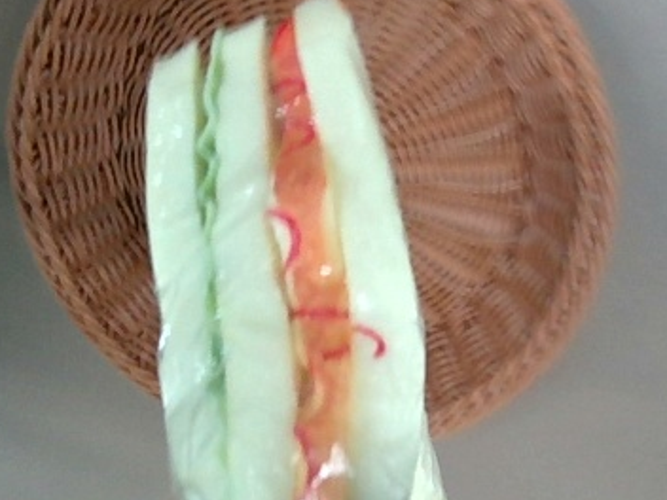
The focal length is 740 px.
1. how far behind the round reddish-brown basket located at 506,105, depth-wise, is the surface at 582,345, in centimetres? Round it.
Looks like 5 cm.
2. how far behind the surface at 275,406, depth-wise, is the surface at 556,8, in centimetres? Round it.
Looks like 16 cm.
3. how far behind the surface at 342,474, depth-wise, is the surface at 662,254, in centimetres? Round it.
Looks like 25 cm.
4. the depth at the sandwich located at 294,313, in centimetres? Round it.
It's roughly 14 cm from the lens.
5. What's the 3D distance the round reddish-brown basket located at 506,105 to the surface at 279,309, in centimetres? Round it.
About 25 cm.
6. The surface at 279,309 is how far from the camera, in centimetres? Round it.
Its depth is about 14 cm.
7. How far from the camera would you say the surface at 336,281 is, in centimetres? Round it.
14 cm or so.
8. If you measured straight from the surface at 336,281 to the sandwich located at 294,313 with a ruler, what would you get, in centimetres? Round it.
Straight line: 1 cm.
